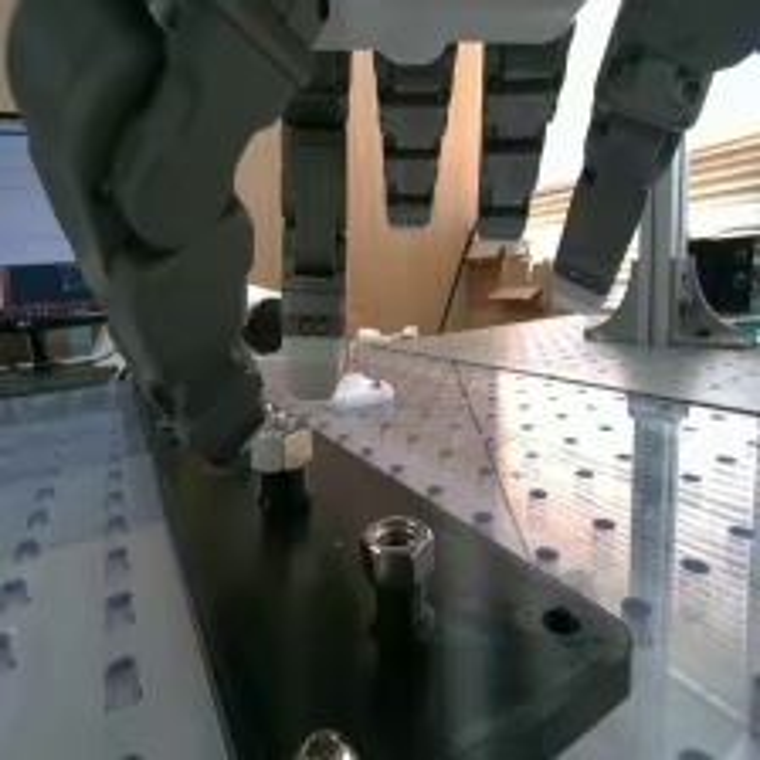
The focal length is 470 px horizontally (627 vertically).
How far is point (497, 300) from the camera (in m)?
3.259
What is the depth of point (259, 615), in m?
0.095
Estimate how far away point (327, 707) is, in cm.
7.4
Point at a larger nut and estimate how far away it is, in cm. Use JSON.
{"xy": [398, 551], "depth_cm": 8.3}
